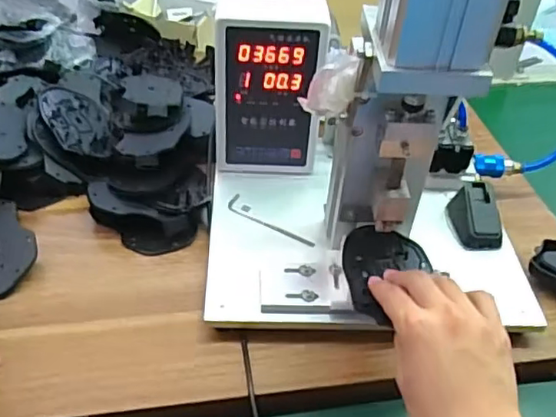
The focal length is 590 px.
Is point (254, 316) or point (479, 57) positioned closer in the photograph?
point (479, 57)

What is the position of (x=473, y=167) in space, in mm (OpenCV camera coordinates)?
(212, -44, 650)

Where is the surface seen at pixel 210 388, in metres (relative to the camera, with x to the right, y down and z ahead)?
(-0.056, 0.150, 0.491)

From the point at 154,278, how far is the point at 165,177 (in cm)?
11.9

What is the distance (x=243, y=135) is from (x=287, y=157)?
0.177 ft

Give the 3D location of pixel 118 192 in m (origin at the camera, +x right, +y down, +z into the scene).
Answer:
(-0.167, -0.017, 0.619)

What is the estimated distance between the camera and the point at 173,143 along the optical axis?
0.650 metres

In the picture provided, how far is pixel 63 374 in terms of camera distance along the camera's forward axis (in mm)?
483

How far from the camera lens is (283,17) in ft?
1.833

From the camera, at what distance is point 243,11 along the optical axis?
0.556m

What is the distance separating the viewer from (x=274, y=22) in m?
0.557

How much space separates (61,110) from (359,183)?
0.372 meters

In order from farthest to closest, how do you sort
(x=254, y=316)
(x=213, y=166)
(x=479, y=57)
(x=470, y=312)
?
(x=213, y=166) → (x=254, y=316) → (x=470, y=312) → (x=479, y=57)

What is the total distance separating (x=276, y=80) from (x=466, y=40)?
0.257m

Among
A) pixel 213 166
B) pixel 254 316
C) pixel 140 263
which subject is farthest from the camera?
pixel 213 166

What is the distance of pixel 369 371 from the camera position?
1.638ft

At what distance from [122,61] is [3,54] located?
150 millimetres

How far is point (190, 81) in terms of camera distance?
810mm

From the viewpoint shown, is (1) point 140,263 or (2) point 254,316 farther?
(1) point 140,263

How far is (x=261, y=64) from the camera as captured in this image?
1.902 ft

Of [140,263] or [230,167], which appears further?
[230,167]

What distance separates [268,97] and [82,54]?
1.104 ft

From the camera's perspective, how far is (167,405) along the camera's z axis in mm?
485
